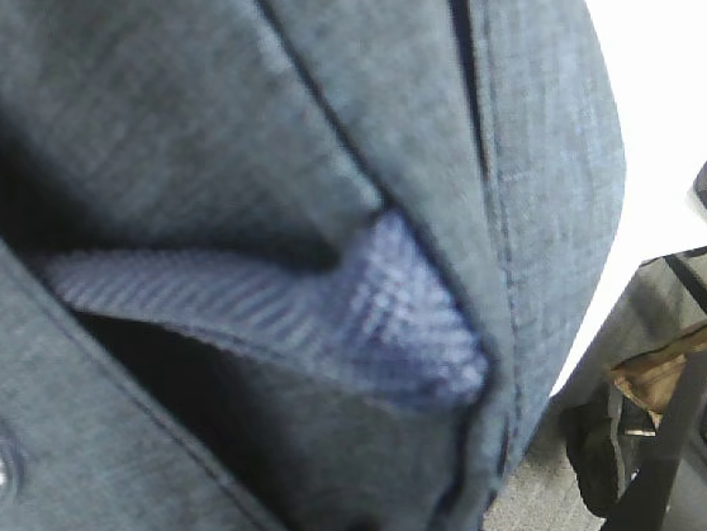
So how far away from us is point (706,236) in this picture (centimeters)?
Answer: Its depth is about 82.7 cm.
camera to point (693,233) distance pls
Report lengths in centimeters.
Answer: About 83.2 cm.
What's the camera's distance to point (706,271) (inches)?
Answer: Close to 63.7 in.
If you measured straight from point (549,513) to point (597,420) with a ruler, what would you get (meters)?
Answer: roughly 0.212 m
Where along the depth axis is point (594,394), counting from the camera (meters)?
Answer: It's roughly 1.292 m from the lens.
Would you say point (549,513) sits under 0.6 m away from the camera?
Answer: No.
